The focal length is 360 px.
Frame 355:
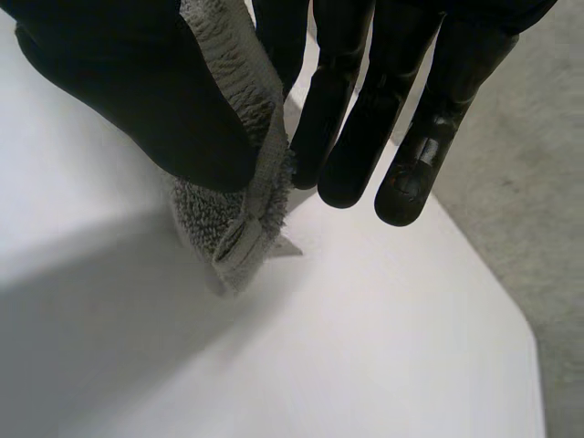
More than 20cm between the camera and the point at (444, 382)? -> Yep
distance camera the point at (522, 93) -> About 55.0cm
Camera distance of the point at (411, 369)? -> About 29.8cm
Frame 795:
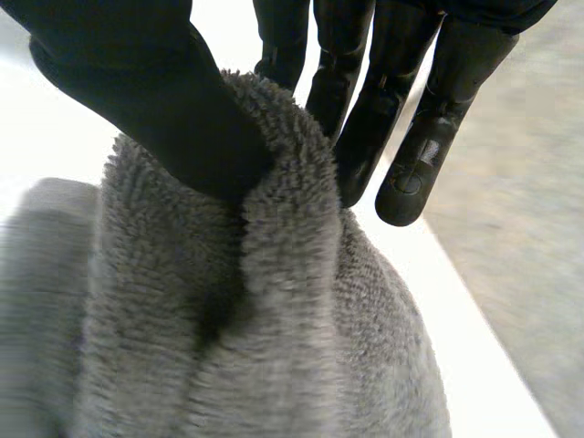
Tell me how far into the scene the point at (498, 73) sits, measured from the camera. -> About 71.2cm
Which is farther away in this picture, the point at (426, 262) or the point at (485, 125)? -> The point at (485, 125)
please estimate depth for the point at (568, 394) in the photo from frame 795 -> About 50.5cm
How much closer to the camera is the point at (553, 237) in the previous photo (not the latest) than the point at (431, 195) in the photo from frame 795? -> 16.0cm
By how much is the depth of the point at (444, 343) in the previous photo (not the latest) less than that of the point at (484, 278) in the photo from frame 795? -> 26.4cm
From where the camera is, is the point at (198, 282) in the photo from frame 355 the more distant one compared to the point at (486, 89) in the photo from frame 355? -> Nope
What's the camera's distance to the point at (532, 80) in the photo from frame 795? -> About 66.2cm
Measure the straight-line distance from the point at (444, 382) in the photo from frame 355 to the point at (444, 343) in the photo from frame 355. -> About 4.8cm
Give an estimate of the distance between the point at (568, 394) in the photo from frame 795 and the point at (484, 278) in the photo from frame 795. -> About 19.5cm
